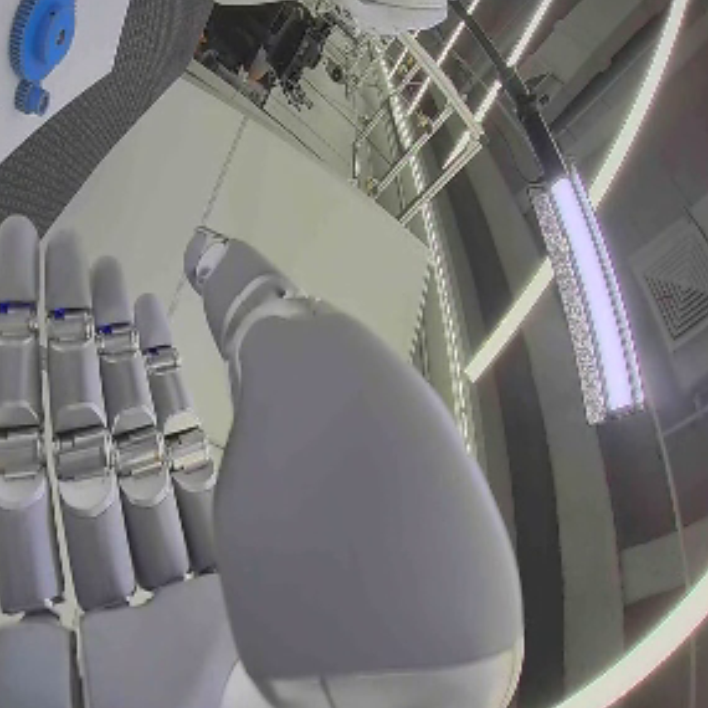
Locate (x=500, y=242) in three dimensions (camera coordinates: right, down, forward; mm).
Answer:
(1338, -779, 2884)

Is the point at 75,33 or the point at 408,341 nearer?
the point at 75,33

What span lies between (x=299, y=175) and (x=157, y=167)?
1.715 feet

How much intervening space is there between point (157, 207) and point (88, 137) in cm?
74.4

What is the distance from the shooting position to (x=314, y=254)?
1.273m

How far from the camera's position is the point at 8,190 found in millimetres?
150

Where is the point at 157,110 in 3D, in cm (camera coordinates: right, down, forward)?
(-60.3, -67.1, 86.6)

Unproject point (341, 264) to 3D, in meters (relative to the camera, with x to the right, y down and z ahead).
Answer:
(-0.044, -0.288, 1.350)

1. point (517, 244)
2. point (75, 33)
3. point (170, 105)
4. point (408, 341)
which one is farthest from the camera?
point (517, 244)

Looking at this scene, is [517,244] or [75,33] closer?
[75,33]

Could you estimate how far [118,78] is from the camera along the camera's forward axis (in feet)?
0.849

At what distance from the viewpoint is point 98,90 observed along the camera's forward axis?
0.749 ft

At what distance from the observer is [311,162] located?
3.982 feet

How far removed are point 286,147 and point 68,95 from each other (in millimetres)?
1071

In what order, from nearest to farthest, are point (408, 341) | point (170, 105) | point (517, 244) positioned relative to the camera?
point (170, 105), point (408, 341), point (517, 244)

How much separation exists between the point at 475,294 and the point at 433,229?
0.596 meters

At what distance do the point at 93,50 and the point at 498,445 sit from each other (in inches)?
107.89

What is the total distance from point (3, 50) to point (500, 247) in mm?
3236

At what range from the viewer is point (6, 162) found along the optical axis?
0.133 meters

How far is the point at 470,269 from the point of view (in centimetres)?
315.4

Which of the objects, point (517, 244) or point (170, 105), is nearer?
point (170, 105)

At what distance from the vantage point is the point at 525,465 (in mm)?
2342

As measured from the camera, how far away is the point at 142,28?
0.251 metres
